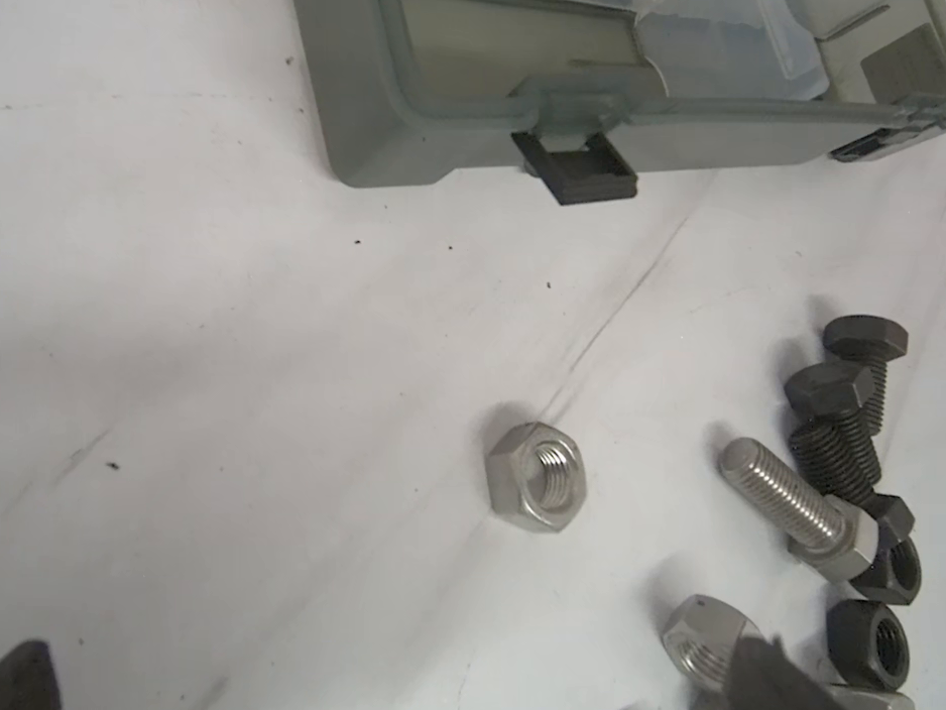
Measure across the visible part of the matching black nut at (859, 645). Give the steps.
Physical size ≈ 2.8 cm
Endpoints: (827, 645), (908, 645)
Apparent size = 908 - 827 = 81 px
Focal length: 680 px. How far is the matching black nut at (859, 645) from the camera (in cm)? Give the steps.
Distance from the camera = focal length · physical size / apparent size = 680 · 2.8 / 81 = 23.5 cm
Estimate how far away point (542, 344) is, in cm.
20.2
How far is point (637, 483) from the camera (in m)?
0.206
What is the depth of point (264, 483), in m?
0.152
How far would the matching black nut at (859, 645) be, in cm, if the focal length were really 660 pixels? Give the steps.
Distance from the camera = focal length · physical size / apparent size = 660 · 2.8 / 81 = 22.8 cm
